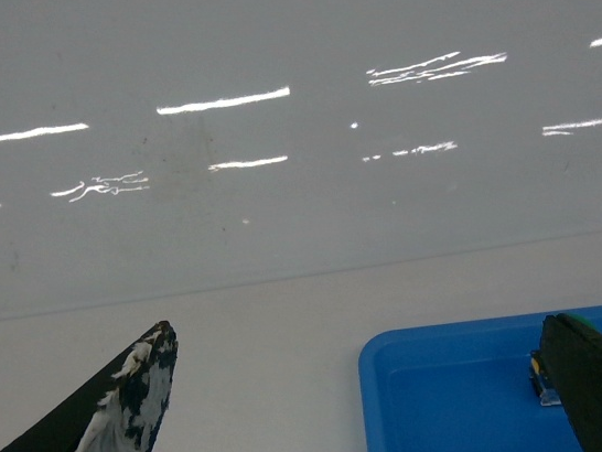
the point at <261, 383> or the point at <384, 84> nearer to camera point at <261, 383>
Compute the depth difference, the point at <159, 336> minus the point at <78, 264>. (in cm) -46.7
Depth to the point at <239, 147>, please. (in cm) 52.0
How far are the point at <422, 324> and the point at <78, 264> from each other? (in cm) 41.6
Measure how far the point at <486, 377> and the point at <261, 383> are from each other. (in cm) 20.2
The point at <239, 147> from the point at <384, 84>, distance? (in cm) 17.9
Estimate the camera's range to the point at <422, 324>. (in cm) 44.0
